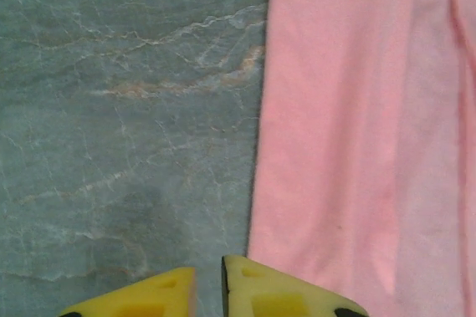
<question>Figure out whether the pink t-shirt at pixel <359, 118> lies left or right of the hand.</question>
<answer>right</answer>
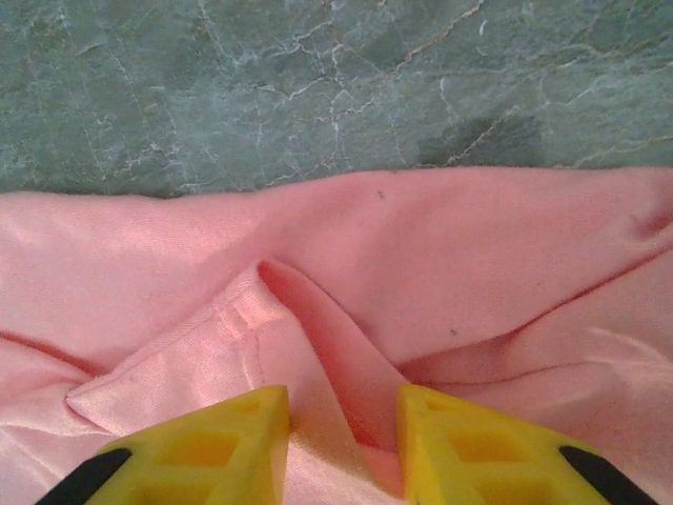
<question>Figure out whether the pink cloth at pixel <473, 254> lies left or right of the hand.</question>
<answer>right</answer>
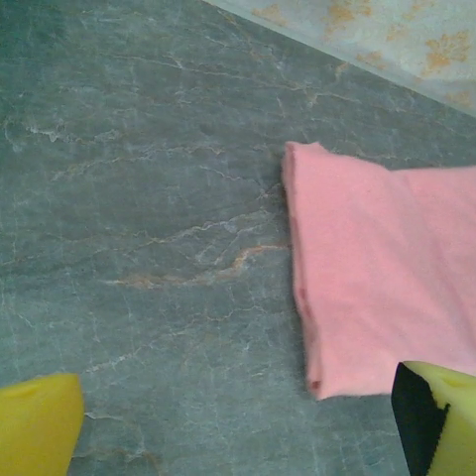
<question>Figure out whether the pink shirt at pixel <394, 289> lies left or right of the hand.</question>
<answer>right</answer>
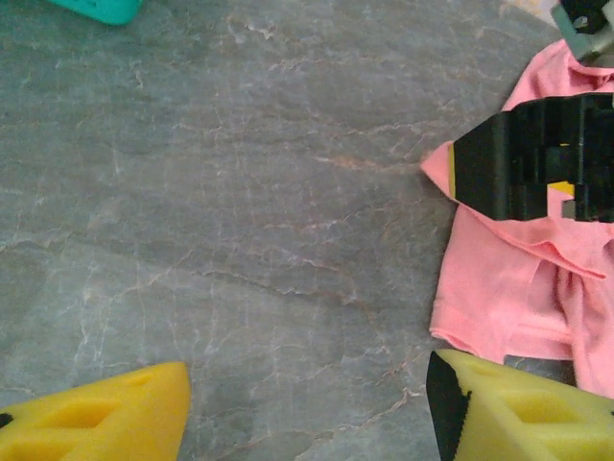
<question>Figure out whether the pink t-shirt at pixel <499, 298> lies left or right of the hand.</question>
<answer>right</answer>
